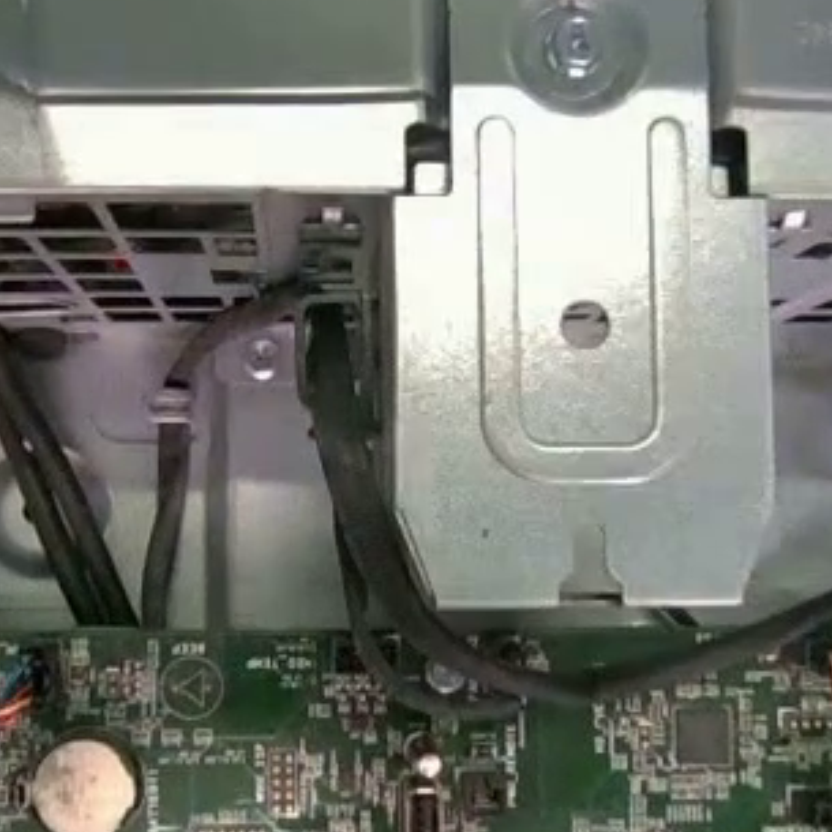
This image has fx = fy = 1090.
Question: How much is the width of the coin battery in cm?
Answer: 2.0

Question: Between the metal drive cage and the coin battery, which is nearer the lens?
Answer: metal drive cage

Question: How far are the metal drive cage at (576,290) and the coin battery at (77,786) from each other in cm?
Answer: 13.4

